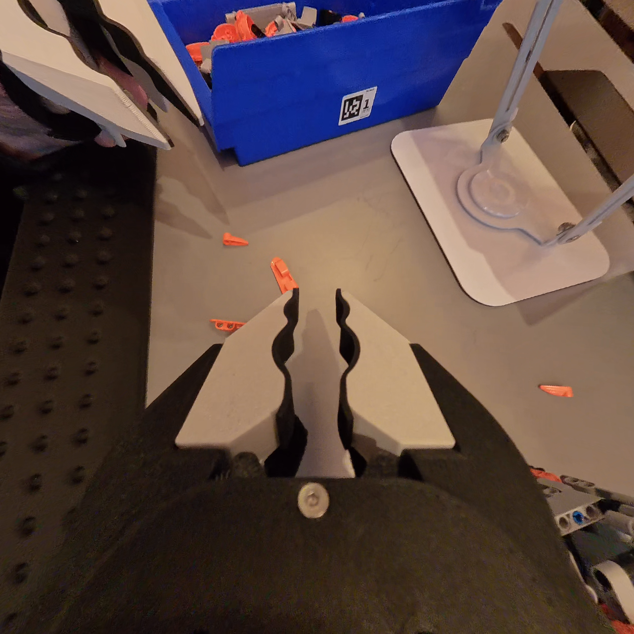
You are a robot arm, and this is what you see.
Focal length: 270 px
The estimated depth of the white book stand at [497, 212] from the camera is 268 mm.
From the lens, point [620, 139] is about 340 mm away.
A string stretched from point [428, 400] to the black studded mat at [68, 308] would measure 245 mm.
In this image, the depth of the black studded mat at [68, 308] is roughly 194 mm.
